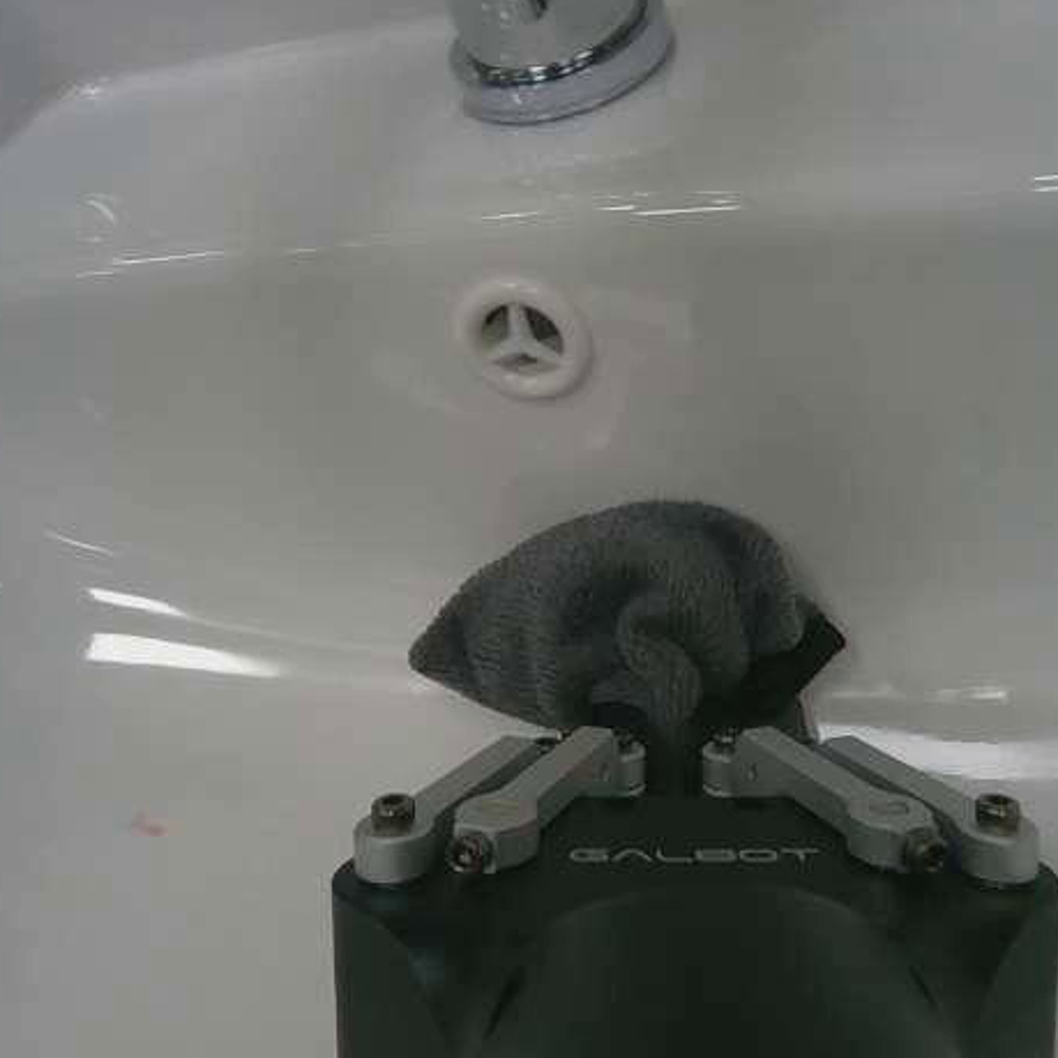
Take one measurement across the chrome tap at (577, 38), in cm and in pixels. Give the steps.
Real size ≈ 4.3 cm
Edges: (459, 38), (671, 38)
Apparent size = 671 − 459 = 212 px
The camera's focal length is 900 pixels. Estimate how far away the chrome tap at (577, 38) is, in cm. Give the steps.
Depth = focal length × real size / apparent size = 900 × 4.3 / 212 = 18.3 cm
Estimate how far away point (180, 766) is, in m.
0.229
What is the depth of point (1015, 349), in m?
0.148
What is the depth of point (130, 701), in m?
0.238
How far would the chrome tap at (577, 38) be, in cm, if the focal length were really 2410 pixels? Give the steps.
Depth = focal length × real size / apparent size = 2410 × 4.3 / 212 = 48.9 cm
